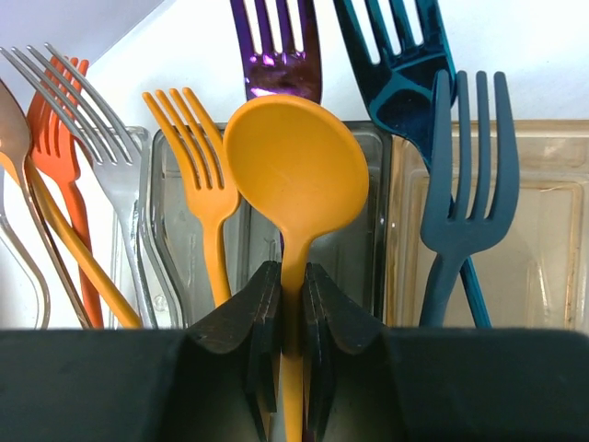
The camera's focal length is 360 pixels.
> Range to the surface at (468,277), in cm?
Maybe 10.7 cm.
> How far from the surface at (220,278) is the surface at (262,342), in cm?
Roughly 6.4 cm.
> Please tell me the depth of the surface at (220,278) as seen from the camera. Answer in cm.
Estimated at 13.3 cm.
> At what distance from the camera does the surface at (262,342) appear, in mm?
Maybe 72 mm.
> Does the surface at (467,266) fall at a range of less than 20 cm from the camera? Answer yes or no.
Yes
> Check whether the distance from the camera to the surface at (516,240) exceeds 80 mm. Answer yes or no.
Yes
